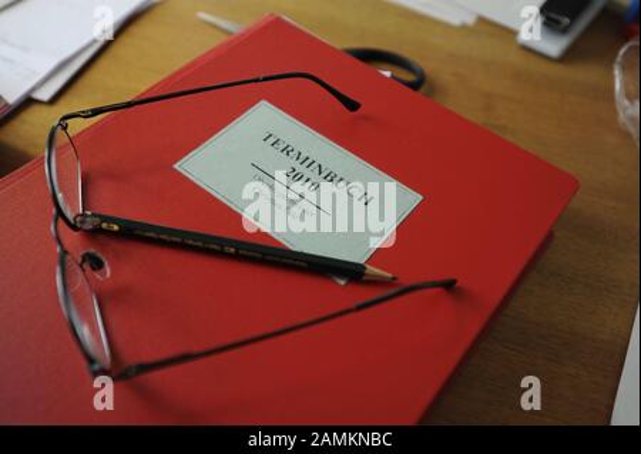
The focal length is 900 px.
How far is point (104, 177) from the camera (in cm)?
36.2
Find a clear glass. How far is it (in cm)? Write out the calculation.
Location: (84, 309)
Endpoints: (66, 254), (106, 369)
Span in pixels = sqrt((106 - 66)**2 + (369 - 254)**2) = 122 px
Real span ~ 4.4 cm
Distance from the camera = focal length * real span / span in pixels = 900 * 4.4 / 122 = 32.5 cm
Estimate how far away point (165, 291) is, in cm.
33.3
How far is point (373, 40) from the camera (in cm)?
49.4
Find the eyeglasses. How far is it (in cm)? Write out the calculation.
Location: (97, 266)
Endpoints: (54, 238), (453, 281)
Span in pixels = sqrt((453 - 54)**2 + (281 - 238)**2) = 401 px
Real span ~ 14.6 cm
Distance from the camera = focal length * real span / span in pixels = 900 * 14.6 / 401 = 32.8 cm
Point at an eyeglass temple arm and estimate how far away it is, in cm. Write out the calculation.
Location: (284, 330)
Endpoints: (116, 379), (455, 279)
Span in pixels = sqrt((455 - 116)**2 + (379 - 279)**2) = 353 px
Real span ~ 11.9 cm
Distance from the camera = focal length * real span / span in pixels = 900 * 11.9 / 353 = 30.3 cm
